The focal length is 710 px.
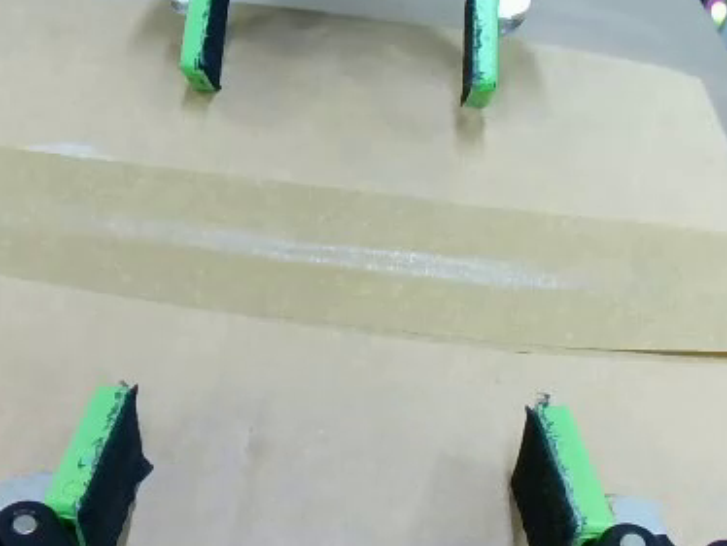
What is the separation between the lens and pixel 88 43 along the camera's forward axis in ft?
0.802

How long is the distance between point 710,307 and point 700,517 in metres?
0.067

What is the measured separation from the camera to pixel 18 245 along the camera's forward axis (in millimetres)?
184

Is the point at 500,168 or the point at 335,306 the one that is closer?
the point at 335,306

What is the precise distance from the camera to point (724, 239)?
0.212 meters

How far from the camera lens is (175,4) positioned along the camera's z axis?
21.9 cm

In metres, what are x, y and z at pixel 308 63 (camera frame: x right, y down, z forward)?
(-0.019, -0.075, 0.246)

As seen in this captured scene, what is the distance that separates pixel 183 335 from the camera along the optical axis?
173 millimetres

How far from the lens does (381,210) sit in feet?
0.676

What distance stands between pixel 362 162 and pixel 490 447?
0.098 metres

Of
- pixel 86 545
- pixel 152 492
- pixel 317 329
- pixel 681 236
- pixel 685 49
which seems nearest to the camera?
pixel 86 545

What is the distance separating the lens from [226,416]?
16.0 cm

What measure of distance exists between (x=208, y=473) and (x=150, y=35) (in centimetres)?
17.5

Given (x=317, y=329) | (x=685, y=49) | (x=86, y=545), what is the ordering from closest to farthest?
(x=86, y=545)
(x=317, y=329)
(x=685, y=49)

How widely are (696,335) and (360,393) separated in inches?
3.90

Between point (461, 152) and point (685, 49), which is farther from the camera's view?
point (685, 49)

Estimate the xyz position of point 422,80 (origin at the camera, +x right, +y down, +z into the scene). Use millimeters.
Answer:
(22, -68, 246)

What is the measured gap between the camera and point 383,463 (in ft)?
0.517

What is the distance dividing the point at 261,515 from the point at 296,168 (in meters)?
0.108

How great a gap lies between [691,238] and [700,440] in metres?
0.071

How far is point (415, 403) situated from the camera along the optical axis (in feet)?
0.552

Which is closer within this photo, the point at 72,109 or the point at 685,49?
the point at 72,109

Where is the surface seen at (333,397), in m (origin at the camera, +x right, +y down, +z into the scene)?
(-0.007, 0.030, 0.167)
